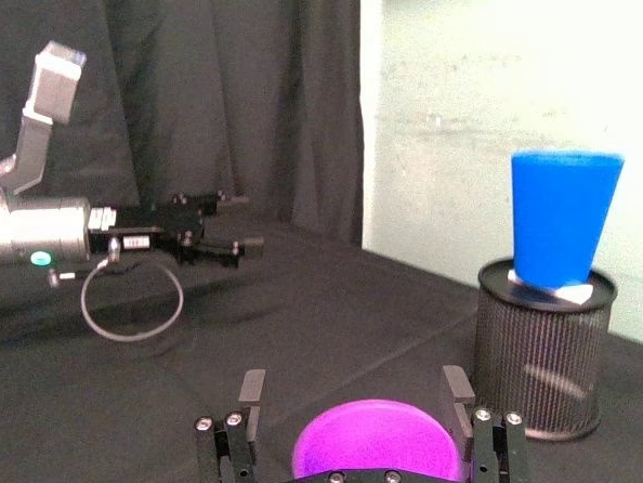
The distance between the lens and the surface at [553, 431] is 275 millimetres.
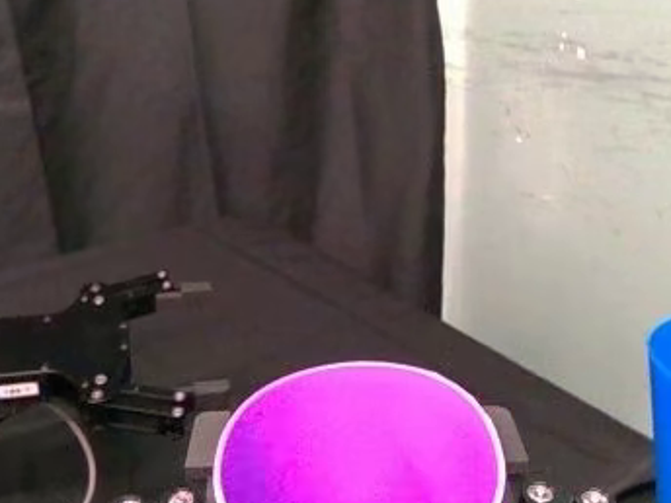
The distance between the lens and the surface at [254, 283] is 761 millimetres.
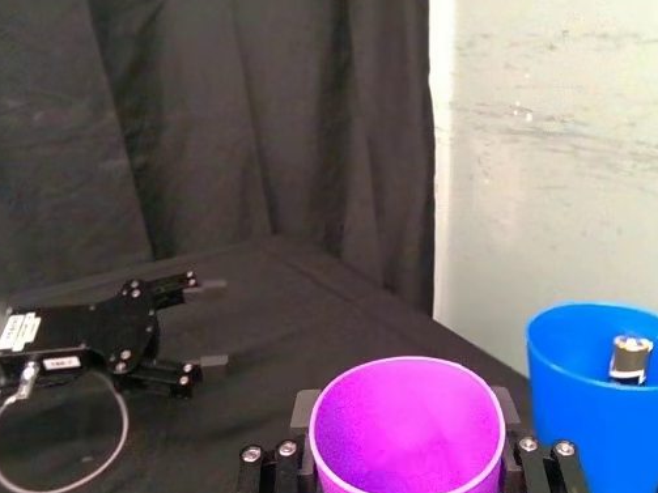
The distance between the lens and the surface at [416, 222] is 930 millimetres.
